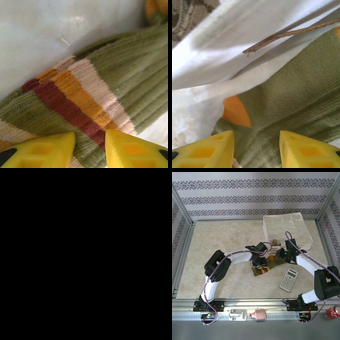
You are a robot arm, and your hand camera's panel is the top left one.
the point at (69, 69) or the point at (98, 150) farther away:
point at (98, 150)
camera range to the sock near (144, 80) (mm):
82
the point at (98, 22) to the sock near (144, 80) straight line (mm):
43
the point at (22, 58) distance from lens (mm):
60
sensor-to-point at (98, 22) distance (mm):
66
the point at (24, 125) distance from lens (mm):
65
est. distance the point at (39, 148) to the point at (69, 69) (mm):
43
